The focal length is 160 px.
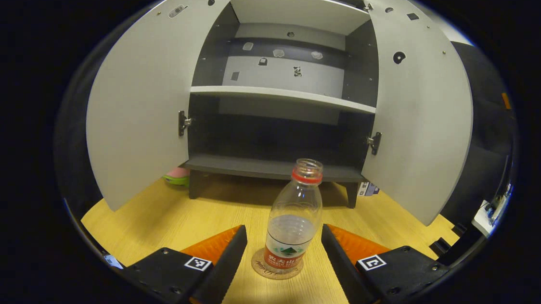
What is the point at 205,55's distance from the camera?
0.31 metres

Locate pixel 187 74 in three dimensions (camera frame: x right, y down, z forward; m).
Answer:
(-0.184, -0.189, 0.257)

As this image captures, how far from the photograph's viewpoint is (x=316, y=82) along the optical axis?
53.4 cm

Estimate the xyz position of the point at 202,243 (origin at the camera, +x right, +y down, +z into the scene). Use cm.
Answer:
(-5.9, 8.5, 9.7)

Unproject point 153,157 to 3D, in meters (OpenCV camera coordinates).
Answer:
(-0.203, 0.009, 0.210)

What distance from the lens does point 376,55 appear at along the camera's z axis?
27.5cm

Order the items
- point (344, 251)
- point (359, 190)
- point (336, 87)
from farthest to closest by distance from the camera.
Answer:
point (336, 87), point (359, 190), point (344, 251)

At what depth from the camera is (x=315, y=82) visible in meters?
0.54

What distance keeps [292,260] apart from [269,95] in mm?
353

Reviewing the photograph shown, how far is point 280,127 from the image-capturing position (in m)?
0.57

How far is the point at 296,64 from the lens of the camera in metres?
0.52

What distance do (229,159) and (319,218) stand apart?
0.939 feet

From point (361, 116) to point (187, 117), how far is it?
1.505 ft

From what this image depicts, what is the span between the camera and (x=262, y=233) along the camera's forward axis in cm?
29.1

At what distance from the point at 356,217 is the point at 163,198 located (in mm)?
543

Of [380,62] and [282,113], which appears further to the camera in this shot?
[282,113]

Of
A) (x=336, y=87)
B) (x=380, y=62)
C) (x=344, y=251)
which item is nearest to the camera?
(x=344, y=251)

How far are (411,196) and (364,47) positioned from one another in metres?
0.53

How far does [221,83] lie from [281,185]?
19.20 inches

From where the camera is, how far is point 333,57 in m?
0.50

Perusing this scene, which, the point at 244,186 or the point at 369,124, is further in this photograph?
the point at 244,186

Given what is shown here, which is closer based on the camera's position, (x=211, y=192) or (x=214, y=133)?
(x=211, y=192)

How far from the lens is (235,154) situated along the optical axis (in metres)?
0.42
